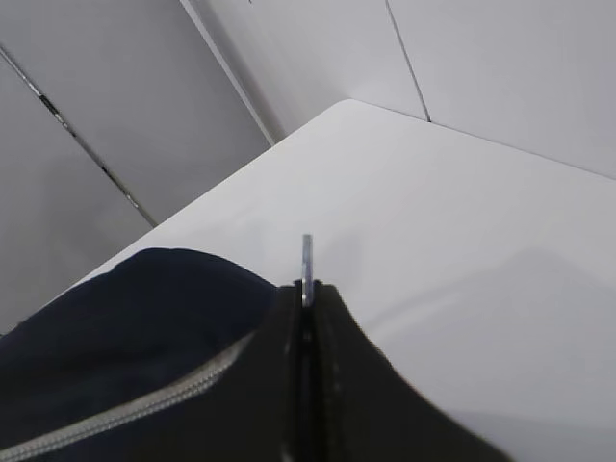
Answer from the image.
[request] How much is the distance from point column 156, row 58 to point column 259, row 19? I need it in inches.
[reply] Approximately 14.4 inches
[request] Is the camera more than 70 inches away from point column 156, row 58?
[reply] No
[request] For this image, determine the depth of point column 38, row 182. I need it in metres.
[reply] Approximately 1.064 metres
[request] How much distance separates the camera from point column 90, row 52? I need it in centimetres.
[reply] Approximately 103.6 centimetres
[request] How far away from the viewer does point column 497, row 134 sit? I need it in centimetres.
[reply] Approximately 45.9 centimetres
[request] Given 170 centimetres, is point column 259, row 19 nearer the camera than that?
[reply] Yes
